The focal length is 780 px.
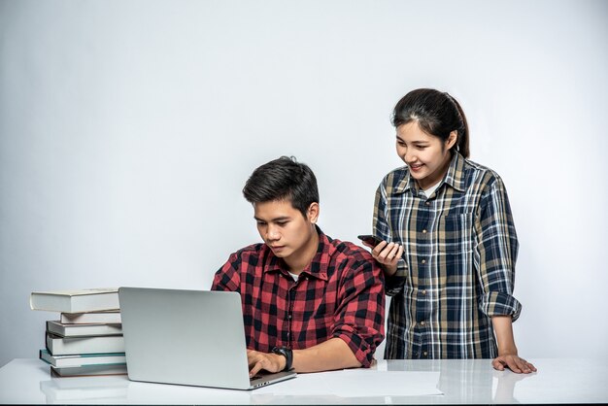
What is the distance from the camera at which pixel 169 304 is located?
5.60ft

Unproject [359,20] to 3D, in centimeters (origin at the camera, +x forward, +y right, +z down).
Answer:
(368, 26, -86)

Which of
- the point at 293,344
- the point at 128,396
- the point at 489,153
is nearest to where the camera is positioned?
the point at 128,396

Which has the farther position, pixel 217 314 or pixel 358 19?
pixel 358 19

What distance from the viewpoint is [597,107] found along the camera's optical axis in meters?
3.65

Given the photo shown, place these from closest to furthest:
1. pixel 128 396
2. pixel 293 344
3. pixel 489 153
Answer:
pixel 128 396 < pixel 293 344 < pixel 489 153

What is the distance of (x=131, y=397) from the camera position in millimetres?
1621

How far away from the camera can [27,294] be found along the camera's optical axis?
3662 mm

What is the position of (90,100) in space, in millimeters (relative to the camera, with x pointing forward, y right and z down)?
(3676, -1005, -483)

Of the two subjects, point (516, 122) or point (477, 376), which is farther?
point (516, 122)

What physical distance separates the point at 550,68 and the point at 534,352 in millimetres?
1321

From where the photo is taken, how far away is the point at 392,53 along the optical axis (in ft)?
12.0

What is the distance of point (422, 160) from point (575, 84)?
5.49ft

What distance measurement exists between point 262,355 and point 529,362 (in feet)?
2.39

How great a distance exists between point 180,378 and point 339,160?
203cm

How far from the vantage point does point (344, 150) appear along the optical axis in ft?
11.9

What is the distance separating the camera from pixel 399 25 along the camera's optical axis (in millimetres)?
3660

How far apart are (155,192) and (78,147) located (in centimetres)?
42

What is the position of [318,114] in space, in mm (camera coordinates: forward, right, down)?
(3652, 66, -416)

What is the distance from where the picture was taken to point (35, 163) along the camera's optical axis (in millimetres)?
3652

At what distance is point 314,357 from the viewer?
1.89 m

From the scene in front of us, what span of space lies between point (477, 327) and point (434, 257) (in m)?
0.25
